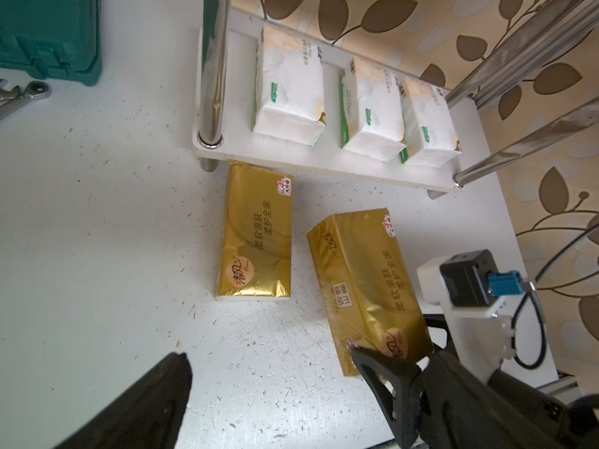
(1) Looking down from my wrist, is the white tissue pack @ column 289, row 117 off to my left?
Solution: yep
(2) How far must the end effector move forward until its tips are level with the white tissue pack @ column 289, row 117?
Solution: Approx. 276 mm.
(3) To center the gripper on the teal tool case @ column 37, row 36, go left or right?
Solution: That's left.
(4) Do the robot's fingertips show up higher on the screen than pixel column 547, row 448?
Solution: Yep.
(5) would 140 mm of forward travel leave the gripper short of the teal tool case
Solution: yep
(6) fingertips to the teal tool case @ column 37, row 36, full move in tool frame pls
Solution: Shift 300 mm left, 136 mm up and 272 mm forward.
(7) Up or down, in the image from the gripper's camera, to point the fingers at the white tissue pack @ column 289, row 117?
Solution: It's up.
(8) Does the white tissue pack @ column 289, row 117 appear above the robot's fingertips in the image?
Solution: Yep.
